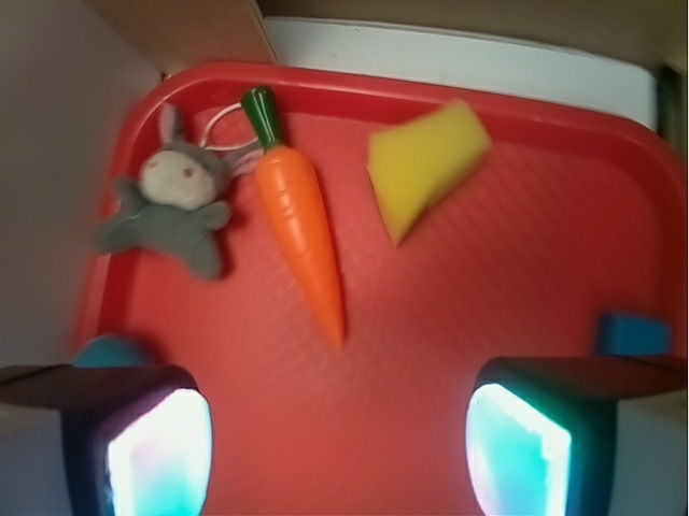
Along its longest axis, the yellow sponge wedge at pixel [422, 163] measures 5.7cm.
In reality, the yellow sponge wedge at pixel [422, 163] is 3.9cm wide.
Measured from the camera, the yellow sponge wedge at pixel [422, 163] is 14.9cm away.
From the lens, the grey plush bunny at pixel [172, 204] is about 16.3cm away.
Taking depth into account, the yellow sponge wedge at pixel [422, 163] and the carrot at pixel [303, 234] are 6.1cm apart.
